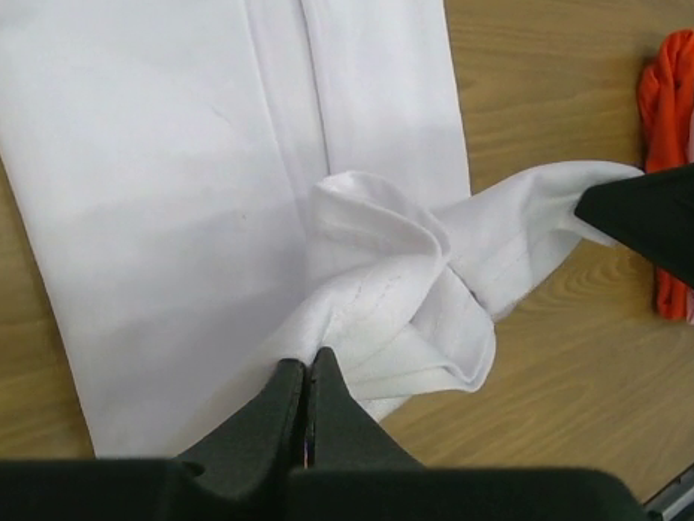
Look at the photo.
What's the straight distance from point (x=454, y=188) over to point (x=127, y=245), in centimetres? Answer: roughly 18.7 cm
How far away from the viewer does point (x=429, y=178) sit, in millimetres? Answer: roughly 323 mm
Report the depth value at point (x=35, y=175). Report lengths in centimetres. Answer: roughly 20.5 cm
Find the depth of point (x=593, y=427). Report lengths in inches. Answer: roughly 16.3 in
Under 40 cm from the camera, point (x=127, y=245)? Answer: yep
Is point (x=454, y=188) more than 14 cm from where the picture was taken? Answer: yep
